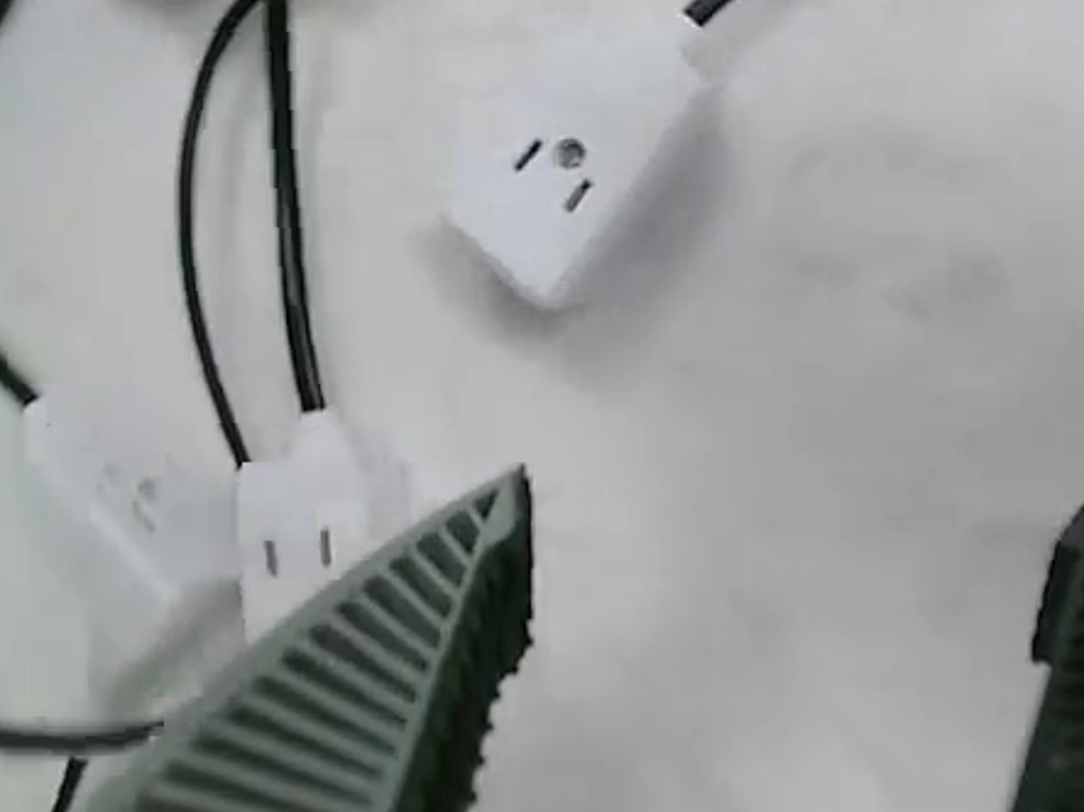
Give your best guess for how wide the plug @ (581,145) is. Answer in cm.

3.4 cm

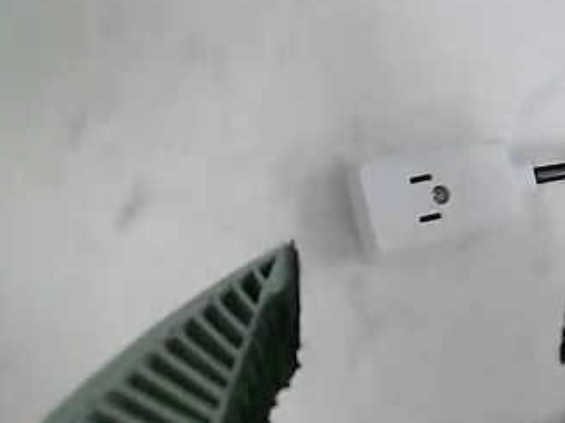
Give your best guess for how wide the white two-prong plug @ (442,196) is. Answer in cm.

2.8 cm

